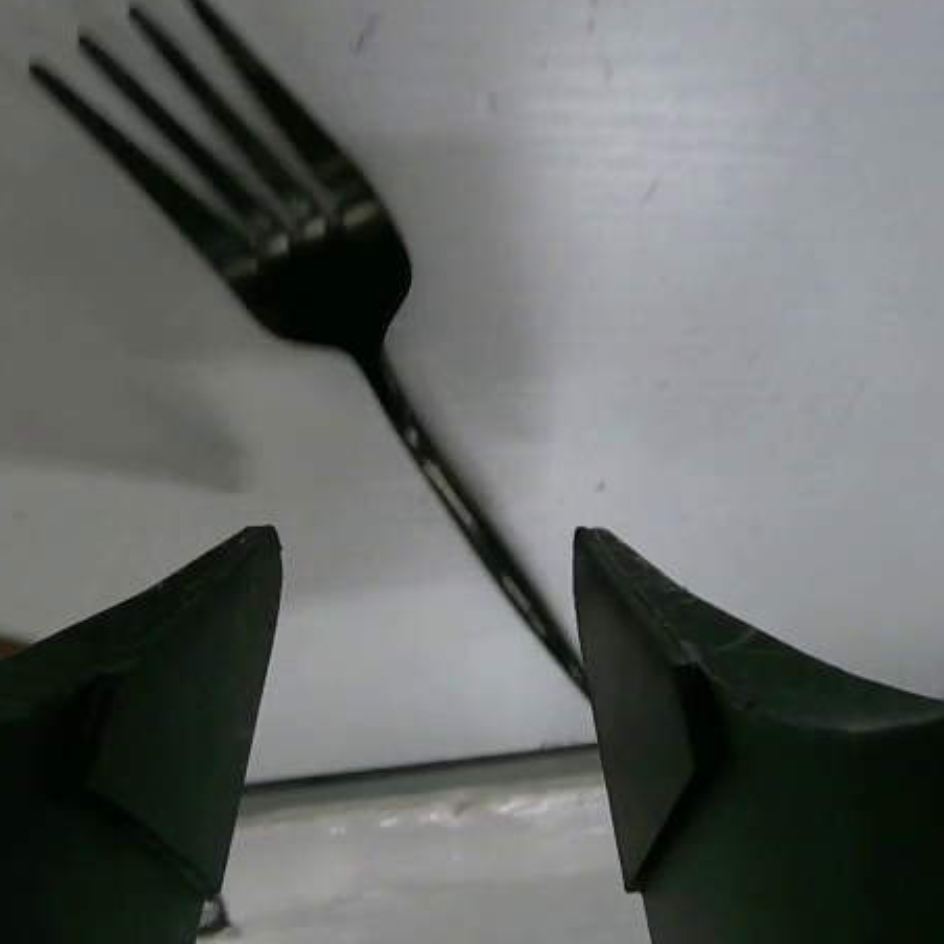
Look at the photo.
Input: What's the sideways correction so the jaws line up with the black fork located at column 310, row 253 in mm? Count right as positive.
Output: -15
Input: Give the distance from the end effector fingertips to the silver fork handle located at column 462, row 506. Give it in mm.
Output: 20
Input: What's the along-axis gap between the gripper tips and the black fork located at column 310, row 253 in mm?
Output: 16
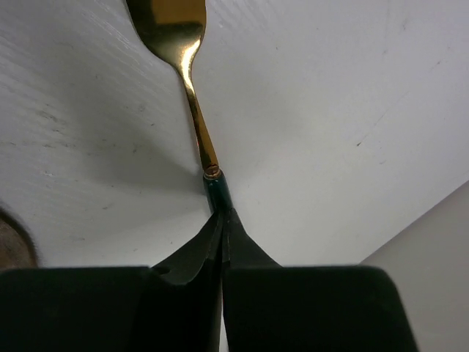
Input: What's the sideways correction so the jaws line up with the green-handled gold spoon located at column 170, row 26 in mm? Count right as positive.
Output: -16
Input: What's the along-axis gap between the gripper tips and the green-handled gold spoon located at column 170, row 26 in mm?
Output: 15
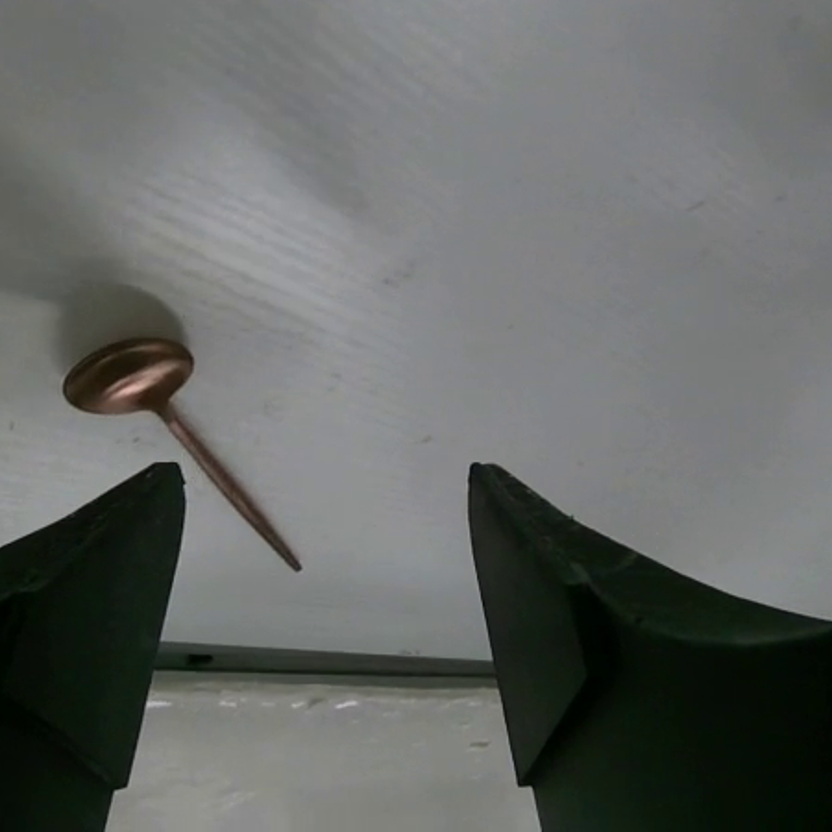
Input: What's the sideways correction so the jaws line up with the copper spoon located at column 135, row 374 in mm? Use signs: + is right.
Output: -42
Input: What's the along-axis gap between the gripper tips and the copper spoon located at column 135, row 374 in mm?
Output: 25
